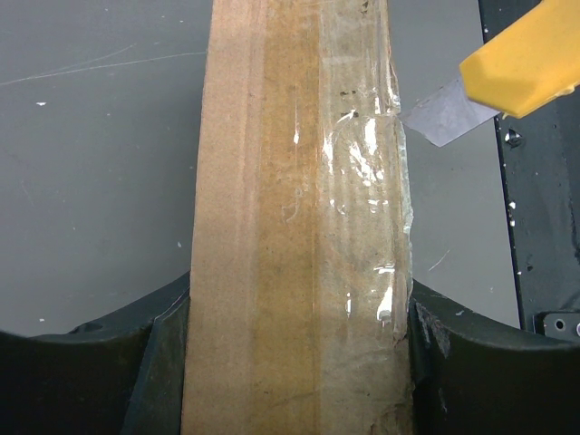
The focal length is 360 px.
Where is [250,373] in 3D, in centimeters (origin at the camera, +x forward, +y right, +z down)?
(9.0, -1.1, 4.0)

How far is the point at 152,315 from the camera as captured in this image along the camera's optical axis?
0.08 m

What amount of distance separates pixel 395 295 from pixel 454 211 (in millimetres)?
251

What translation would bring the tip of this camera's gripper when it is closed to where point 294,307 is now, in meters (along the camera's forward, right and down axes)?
(-0.055, -0.001, 0.005)

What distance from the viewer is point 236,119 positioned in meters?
0.11

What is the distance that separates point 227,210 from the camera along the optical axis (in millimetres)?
101

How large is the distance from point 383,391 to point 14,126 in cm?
32.4

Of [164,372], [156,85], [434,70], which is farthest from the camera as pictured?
[434,70]

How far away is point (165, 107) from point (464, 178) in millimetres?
272

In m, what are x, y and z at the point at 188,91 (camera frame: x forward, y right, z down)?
(0.301, -0.091, -0.108)

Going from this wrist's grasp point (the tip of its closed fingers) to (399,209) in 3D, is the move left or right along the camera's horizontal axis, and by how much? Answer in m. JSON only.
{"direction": "right", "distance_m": 0.029}

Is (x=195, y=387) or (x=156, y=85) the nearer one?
(x=195, y=387)

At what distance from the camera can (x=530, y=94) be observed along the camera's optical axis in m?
0.08

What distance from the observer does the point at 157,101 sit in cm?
29.4

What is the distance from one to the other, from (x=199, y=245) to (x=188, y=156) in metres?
0.21

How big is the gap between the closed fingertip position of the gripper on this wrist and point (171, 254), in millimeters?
155

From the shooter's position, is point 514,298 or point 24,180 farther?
point 514,298

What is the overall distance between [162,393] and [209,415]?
0.051 feet

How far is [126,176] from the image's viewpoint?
27.8cm

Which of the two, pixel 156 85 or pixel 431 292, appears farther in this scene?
pixel 156 85

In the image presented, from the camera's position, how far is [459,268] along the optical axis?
305mm

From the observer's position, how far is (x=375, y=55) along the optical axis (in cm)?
11.2

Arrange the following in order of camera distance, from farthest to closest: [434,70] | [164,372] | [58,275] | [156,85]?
1. [434,70]
2. [156,85]
3. [58,275]
4. [164,372]

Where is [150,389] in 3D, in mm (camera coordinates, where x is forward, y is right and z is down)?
(74, -30, 36)

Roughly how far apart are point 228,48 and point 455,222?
0.27m

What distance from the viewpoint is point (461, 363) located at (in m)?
0.06

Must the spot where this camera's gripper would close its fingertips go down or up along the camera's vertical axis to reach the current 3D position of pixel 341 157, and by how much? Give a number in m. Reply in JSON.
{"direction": "up", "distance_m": 0.037}
